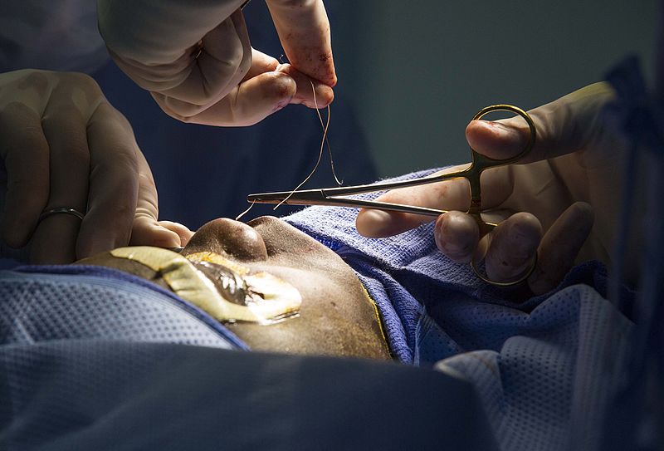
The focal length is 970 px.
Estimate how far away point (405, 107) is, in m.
0.590
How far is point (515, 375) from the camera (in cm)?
39.6
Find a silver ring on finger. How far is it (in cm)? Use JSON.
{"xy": [59, 212], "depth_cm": 46.9}
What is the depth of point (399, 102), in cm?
59.2
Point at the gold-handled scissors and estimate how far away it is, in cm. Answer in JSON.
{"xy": [468, 174], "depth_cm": 47.2}
